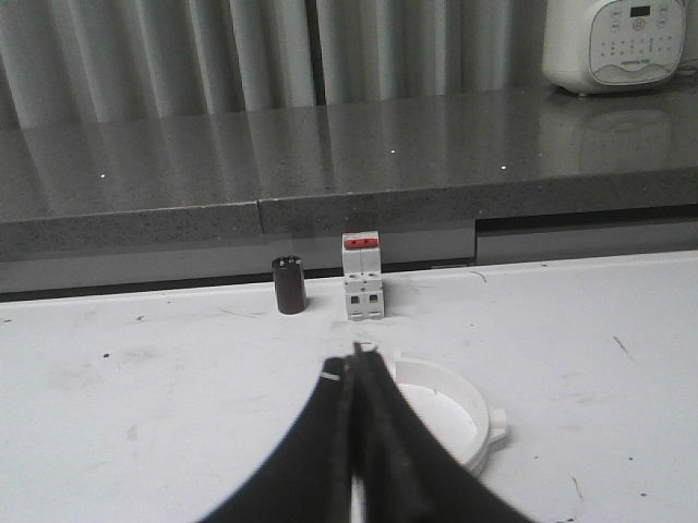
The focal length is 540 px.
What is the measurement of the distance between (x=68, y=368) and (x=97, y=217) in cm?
16.5

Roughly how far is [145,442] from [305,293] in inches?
8.93

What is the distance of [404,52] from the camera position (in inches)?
45.30

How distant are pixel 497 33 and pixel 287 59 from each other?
1.459 ft

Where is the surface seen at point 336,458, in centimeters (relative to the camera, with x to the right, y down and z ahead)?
(-0.1, 2.9, 7.5)

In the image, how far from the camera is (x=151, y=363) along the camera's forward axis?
0.476 metres

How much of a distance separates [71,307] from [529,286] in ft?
1.588

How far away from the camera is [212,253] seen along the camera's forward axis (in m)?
0.595

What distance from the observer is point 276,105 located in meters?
1.195

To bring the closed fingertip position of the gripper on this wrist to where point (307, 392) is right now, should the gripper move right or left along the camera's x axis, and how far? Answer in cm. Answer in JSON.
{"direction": "left", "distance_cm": 3.3}

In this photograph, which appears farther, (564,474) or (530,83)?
(530,83)

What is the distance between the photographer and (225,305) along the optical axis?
1.837 ft

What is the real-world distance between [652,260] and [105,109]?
1.087m

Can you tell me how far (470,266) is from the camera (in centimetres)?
59.2

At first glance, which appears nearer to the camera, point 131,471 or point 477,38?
point 131,471

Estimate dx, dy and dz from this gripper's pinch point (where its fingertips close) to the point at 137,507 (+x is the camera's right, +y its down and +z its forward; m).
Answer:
(-0.131, 0.127, 0.216)

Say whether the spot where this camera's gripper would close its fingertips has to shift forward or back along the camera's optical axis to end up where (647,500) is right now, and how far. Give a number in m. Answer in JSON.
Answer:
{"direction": "forward", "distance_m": 0.188}

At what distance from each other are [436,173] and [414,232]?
0.238ft

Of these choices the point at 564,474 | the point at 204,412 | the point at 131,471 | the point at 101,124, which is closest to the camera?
the point at 564,474

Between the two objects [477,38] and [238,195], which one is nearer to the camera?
[238,195]

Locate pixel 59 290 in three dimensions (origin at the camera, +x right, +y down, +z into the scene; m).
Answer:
(-0.327, 0.048, 0.620)

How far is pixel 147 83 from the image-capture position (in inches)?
46.52

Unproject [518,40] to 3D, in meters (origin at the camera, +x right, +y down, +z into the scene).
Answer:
(0.365, -0.439, 1.142)

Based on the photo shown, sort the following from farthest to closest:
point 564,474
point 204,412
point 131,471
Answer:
point 204,412, point 131,471, point 564,474

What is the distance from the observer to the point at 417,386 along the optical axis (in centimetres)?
41.5

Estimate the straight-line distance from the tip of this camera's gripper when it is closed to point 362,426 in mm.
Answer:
29

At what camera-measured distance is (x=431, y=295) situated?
541 mm
